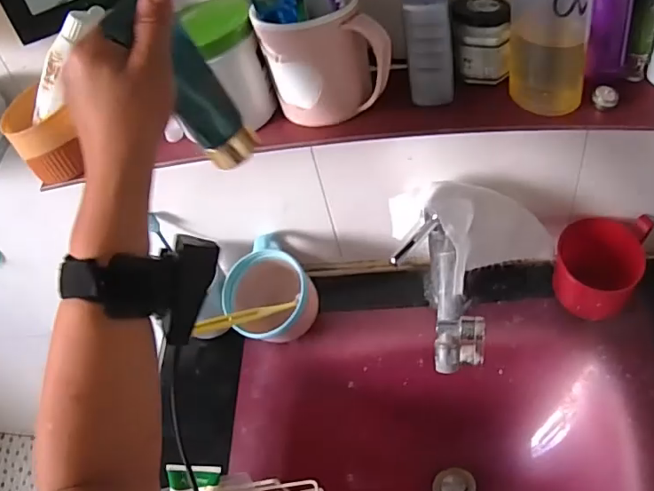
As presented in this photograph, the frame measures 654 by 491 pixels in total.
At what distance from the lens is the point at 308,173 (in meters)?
0.611

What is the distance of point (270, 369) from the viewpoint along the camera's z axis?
2.192 ft

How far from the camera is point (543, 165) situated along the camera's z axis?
1.920ft

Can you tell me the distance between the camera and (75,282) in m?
0.291

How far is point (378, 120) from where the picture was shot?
17.59 inches

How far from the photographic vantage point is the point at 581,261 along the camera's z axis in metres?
0.652

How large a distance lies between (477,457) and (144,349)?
50.7cm

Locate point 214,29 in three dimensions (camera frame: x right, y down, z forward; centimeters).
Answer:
(-8.8, -16.9, 39.5)

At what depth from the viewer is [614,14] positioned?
37.5cm

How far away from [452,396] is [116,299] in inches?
19.32

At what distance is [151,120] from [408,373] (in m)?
0.491

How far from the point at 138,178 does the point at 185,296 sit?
0.089 meters

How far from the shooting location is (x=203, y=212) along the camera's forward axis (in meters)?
0.669

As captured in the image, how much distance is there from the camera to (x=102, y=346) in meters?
0.289

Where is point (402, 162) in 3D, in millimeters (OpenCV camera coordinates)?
(82, -92, 591)

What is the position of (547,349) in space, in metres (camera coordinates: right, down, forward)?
(0.277, 0.126, 0.635)
